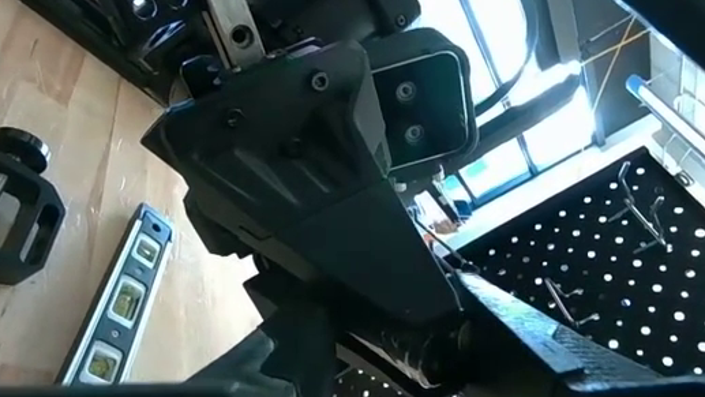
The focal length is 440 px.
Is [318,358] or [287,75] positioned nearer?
[318,358]

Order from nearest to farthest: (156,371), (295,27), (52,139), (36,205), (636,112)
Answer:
(295,27) → (36,205) → (156,371) → (52,139) → (636,112)

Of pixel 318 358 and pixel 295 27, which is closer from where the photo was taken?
pixel 318 358

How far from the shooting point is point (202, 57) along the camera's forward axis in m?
0.118

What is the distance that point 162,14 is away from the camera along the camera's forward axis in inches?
4.65

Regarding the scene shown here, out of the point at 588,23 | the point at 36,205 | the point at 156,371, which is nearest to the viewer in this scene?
the point at 36,205

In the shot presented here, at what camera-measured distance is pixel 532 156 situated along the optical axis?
4.274m

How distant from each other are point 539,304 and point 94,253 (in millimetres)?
377

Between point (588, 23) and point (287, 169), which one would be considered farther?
point (588, 23)

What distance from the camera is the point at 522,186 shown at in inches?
176.49

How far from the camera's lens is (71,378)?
274 millimetres

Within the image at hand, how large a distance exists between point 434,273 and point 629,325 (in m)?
0.328

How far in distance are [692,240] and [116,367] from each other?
44.1 centimetres

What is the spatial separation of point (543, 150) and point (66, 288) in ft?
14.639

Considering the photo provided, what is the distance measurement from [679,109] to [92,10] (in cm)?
427.5

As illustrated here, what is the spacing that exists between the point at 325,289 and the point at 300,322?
16 mm

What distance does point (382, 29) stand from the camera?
153mm

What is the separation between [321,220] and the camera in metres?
0.092

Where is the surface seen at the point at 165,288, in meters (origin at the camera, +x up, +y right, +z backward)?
(-0.083, -0.173, -0.405)

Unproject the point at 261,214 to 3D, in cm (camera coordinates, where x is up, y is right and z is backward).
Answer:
(-0.4, -2.0, -9.5)

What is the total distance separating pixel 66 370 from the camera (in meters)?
0.277

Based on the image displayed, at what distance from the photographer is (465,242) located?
1.482 feet

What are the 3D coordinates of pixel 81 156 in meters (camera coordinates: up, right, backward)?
(0.038, -0.247, -0.402)
